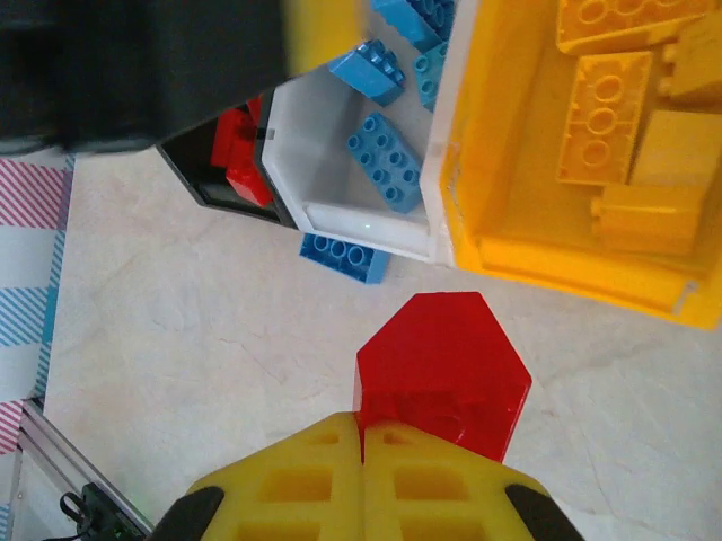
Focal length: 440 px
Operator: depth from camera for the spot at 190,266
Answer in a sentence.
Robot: The spot at 190,266 lies at roughly 17.3 inches from the camera.
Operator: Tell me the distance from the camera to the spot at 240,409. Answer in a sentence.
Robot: From where the picture was taken, the spot at 240,409 is about 15.6 inches away.
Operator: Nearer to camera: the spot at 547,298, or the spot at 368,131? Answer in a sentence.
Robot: Comparing the spot at 547,298 with the spot at 368,131, the nearer to the camera is the spot at 547,298.
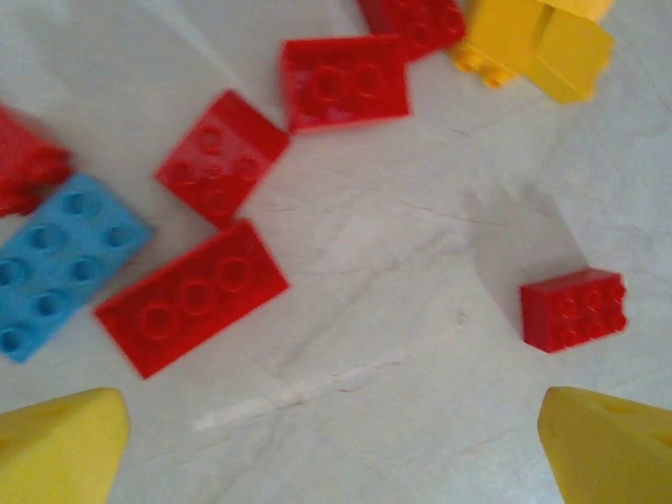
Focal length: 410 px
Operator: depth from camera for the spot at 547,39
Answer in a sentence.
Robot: The spot at 547,39 lies at roughly 7.3 inches from the camera.
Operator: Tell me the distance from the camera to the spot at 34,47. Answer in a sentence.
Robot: From where the picture was taken, the spot at 34,47 is about 5.8 inches away.
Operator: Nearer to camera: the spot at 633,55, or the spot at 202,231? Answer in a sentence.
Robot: Comparing the spot at 633,55 with the spot at 202,231, the nearer to the camera is the spot at 202,231.
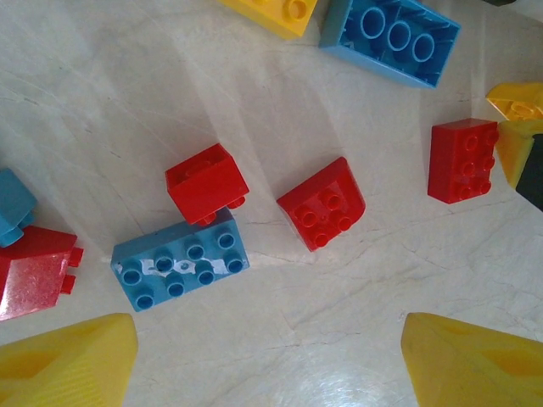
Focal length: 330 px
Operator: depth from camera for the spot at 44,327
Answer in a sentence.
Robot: The spot at 44,327 lies at roughly 7.0 inches from the camera.
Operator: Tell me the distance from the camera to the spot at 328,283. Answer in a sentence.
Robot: From where the picture was taken, the spot at 328,283 is about 9.0 inches away.
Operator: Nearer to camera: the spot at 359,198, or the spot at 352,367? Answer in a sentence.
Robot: Comparing the spot at 359,198 with the spot at 352,367, the nearer to the camera is the spot at 359,198.
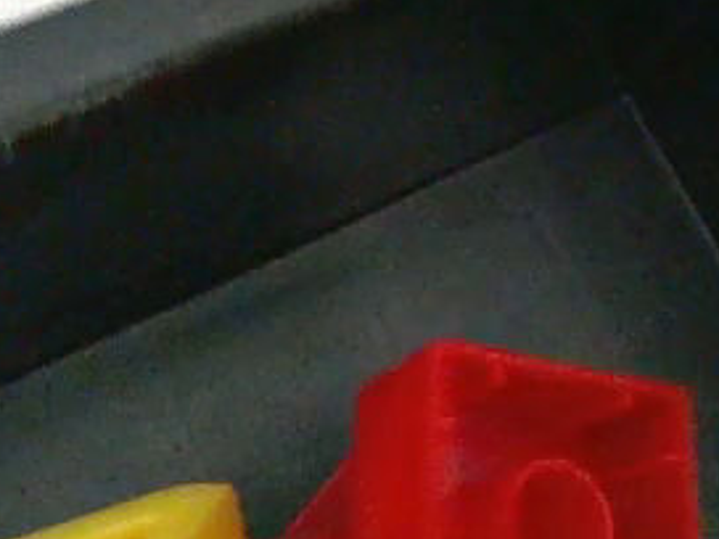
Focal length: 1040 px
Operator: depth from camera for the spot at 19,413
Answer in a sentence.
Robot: The spot at 19,413 lies at roughly 6.2 inches from the camera.
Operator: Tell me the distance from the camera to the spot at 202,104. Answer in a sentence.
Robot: From where the picture was taken, the spot at 202,104 is about 3.9 inches away.
